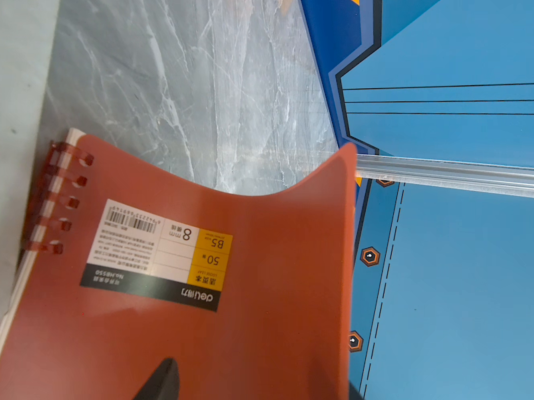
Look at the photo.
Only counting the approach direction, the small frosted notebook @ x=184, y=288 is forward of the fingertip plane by 0.049m.
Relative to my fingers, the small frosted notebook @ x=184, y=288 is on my left.
